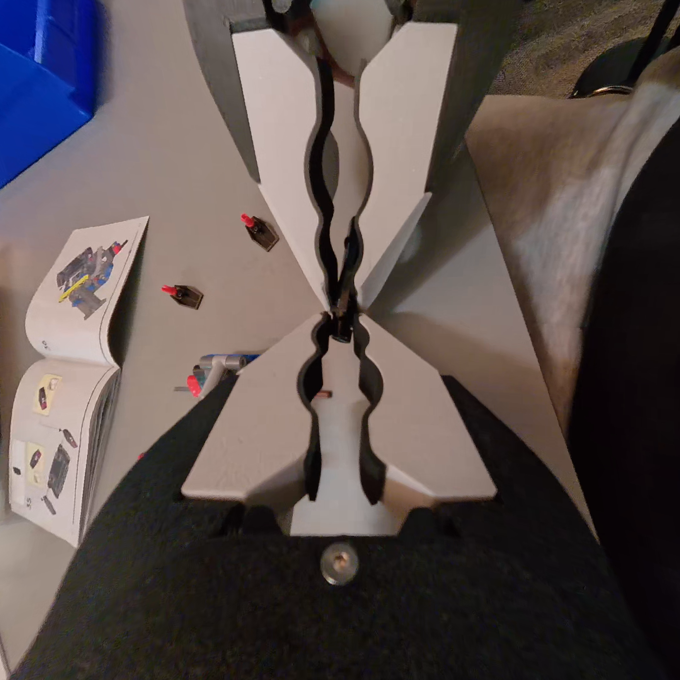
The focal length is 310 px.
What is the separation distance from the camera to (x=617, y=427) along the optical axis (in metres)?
0.132

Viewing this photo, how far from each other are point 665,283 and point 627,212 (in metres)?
0.047

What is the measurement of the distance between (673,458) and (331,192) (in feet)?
0.586

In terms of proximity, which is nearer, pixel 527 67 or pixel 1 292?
pixel 1 292

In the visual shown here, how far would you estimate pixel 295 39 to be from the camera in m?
0.105

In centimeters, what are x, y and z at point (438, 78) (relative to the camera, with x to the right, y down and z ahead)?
(2.8, -7.4, 9.0)

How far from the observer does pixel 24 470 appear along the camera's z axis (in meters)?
0.259

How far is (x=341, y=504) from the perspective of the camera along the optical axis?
163 millimetres

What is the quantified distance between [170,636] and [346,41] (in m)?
0.163

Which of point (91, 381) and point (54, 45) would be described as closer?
point (91, 381)

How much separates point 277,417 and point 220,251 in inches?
7.34

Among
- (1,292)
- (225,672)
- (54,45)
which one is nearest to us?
(225,672)

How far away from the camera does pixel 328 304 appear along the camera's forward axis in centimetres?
14.8

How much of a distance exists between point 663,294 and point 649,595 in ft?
0.385

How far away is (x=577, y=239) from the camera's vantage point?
0.177m

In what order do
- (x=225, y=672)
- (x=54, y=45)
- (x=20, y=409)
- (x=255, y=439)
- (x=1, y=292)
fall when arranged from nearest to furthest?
(x=225, y=672)
(x=255, y=439)
(x=20, y=409)
(x=54, y=45)
(x=1, y=292)

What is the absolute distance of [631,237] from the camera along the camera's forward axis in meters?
0.145

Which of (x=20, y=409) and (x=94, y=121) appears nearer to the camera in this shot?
(x=20, y=409)

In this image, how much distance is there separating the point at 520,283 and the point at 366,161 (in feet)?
0.404

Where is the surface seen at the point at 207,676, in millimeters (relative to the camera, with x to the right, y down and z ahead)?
(-17, 42, 38)

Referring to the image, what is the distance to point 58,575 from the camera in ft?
0.769

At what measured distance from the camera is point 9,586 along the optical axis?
0.254 m

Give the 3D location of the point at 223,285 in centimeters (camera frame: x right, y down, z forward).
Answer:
(-8.3, -3.8, 22.4)
